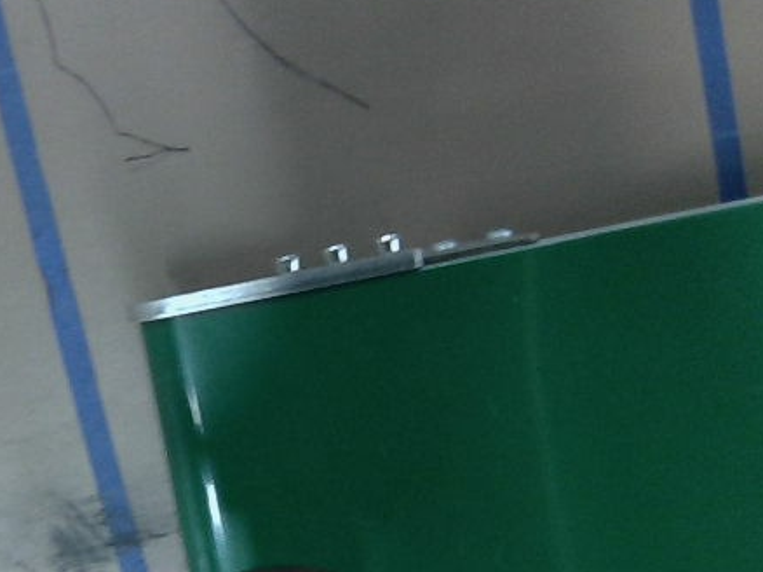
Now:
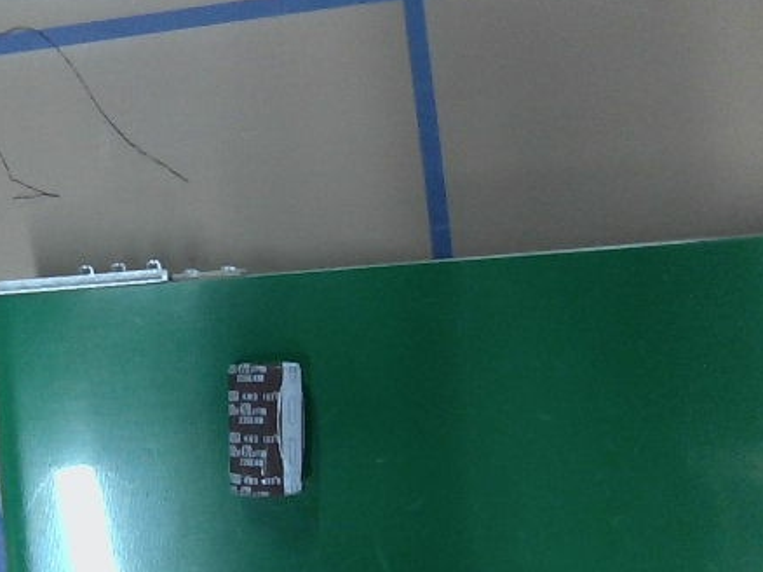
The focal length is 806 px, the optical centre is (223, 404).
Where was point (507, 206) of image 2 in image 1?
out of view
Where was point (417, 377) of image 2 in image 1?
out of view
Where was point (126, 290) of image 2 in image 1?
[362, 288]
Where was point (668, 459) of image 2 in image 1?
out of view
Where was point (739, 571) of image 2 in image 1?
out of view
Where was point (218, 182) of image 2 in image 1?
[414, 105]
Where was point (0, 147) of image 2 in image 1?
[96, 87]
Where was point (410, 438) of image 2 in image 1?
out of view
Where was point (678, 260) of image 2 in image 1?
out of view
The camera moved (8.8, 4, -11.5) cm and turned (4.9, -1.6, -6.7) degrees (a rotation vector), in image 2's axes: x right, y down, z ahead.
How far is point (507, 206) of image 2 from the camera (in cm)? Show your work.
Match in image 1: out of view, so can't triangulate
Depth by eye: about 40.0 cm
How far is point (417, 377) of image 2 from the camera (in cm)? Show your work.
Match in image 1: out of view, so can't triangulate
Depth by eye: about 34.2 cm
